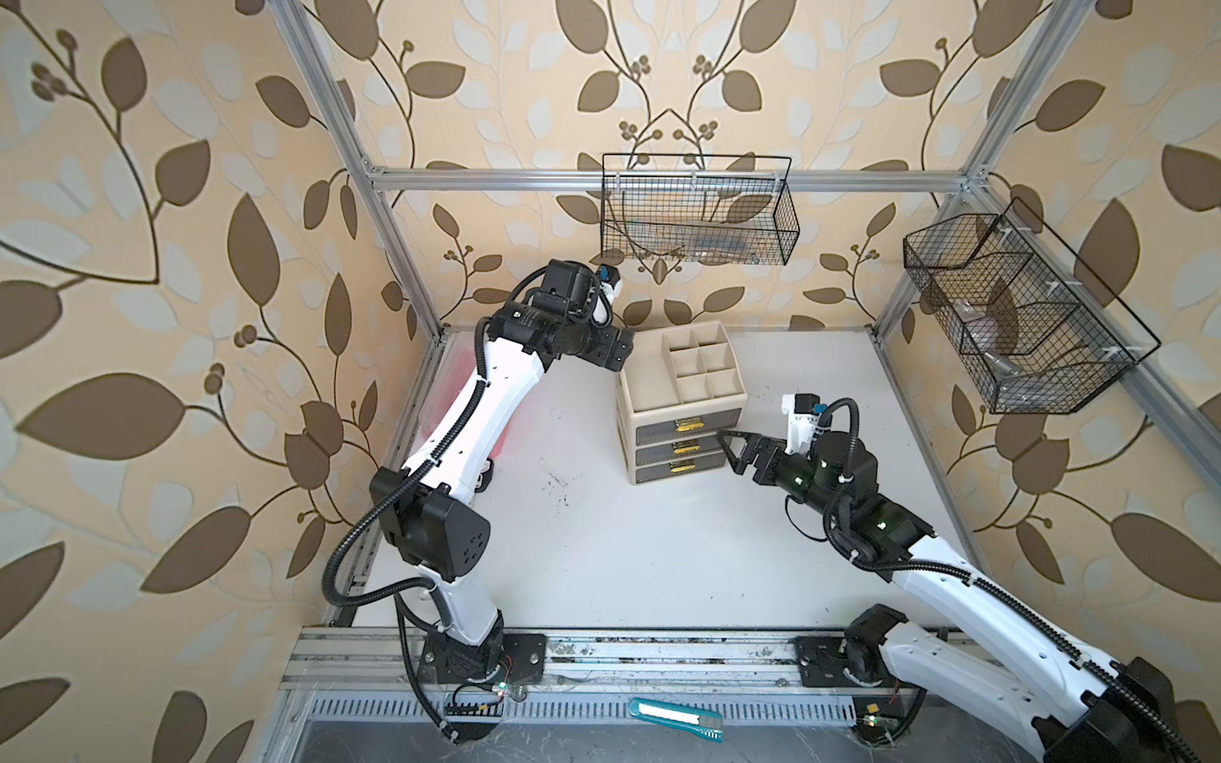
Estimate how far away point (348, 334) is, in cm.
91.6
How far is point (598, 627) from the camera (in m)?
0.787
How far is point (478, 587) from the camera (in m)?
0.595
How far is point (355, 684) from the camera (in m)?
0.730
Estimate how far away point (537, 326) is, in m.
0.543
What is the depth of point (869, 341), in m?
1.219
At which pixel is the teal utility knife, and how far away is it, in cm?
(697, 721), 69.2 cm
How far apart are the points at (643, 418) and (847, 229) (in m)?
0.665
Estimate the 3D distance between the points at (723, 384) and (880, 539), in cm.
34.6
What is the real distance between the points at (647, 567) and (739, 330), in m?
0.664
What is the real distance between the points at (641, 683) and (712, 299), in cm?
84.8
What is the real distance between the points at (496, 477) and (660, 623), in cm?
43.3
